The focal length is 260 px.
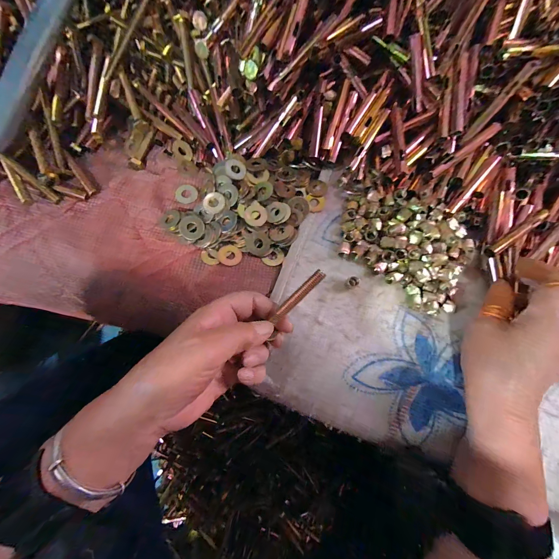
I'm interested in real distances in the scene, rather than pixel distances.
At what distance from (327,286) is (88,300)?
26.1cm

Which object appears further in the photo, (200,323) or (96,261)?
(96,261)

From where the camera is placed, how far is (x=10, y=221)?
0.27m

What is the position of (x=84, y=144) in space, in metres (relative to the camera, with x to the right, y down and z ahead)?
(-0.225, -0.156, 0.301)

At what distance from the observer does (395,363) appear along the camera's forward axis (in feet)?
0.81

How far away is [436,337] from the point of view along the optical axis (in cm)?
25.4

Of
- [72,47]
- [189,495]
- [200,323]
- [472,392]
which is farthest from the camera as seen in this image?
[189,495]

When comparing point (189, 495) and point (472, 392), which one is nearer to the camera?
point (472, 392)

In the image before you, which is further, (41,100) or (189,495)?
(189,495)

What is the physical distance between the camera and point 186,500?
0.56 m

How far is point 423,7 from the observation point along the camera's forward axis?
0.871 ft

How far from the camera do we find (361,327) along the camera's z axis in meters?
0.26

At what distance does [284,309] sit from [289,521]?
0.58 meters

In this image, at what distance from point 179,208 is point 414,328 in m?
0.27

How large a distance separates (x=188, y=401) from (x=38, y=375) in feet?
1.62

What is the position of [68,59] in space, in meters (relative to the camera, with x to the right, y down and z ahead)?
(-0.244, -0.254, 0.301)

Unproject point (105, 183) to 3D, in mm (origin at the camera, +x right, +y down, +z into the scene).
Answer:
(-196, -108, 293)

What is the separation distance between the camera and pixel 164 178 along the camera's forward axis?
30.4cm

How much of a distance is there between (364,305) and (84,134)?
0.37 metres

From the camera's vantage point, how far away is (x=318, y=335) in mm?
252

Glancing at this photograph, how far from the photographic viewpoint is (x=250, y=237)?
0.28m

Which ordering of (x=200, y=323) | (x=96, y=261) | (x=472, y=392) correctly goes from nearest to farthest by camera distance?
(x=200, y=323) < (x=472, y=392) < (x=96, y=261)

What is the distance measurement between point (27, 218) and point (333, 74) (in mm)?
373
